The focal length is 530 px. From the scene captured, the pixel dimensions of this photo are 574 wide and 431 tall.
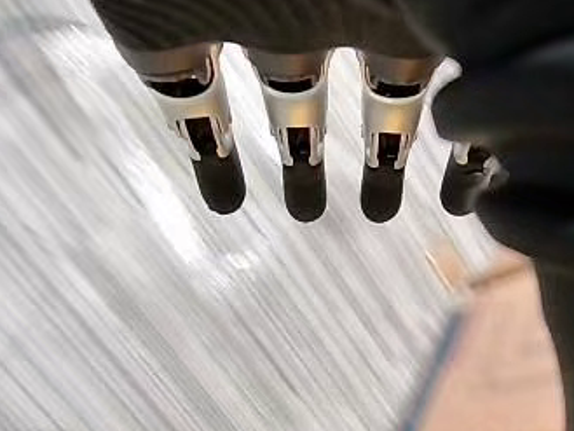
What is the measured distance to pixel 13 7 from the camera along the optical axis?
2.438 ft

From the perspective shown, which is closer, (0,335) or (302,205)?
(302,205)

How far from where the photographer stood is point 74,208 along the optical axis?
2.238 ft

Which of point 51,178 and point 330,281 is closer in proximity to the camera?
point 51,178

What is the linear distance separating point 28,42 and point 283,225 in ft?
1.345

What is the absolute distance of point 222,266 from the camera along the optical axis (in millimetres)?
776

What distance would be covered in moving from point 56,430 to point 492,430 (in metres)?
0.555

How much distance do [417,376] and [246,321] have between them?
37.6cm

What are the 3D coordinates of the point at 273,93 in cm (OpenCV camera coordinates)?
(-0.3, -3.1, 14.5)

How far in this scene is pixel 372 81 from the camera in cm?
12.5

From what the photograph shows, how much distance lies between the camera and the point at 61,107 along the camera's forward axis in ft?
2.389

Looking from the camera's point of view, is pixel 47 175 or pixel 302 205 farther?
pixel 47 175

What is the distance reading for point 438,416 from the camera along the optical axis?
79.1cm

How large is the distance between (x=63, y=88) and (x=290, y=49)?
0.718m

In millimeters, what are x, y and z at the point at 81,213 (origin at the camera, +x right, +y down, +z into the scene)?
(-248, 1, 683)

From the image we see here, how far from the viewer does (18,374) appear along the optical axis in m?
0.567

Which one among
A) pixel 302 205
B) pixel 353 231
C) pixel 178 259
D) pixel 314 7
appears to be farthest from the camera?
pixel 353 231

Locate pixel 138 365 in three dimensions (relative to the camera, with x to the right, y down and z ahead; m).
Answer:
(-0.179, 0.182, 0.642)

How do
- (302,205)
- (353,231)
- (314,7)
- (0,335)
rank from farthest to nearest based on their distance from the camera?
1. (353,231)
2. (0,335)
3. (302,205)
4. (314,7)

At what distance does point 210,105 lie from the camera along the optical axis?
13.6cm

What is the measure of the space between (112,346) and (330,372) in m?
0.337

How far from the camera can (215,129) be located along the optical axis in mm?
146

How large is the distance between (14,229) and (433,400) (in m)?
0.655
